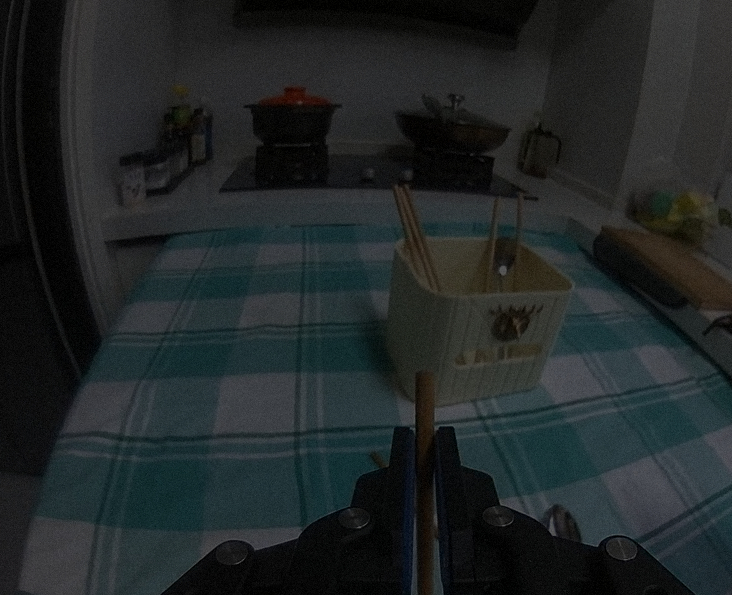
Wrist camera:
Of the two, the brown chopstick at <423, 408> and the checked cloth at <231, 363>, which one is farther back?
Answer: The checked cloth
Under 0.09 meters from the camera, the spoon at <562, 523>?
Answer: Nope
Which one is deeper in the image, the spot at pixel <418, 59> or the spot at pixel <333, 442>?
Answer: The spot at pixel <418, 59>
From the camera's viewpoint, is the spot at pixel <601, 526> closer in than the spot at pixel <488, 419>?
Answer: Yep
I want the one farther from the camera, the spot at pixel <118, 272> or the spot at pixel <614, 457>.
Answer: The spot at pixel <118, 272>
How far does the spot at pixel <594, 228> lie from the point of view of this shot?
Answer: Around 0.760 meters
